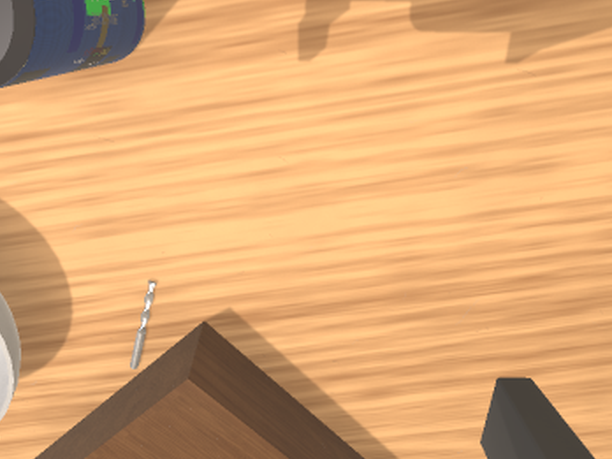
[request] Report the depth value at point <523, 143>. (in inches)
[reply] 11.8
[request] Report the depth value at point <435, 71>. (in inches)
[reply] 11.2
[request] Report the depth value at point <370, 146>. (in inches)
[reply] 11.7
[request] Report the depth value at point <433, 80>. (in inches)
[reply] 11.2
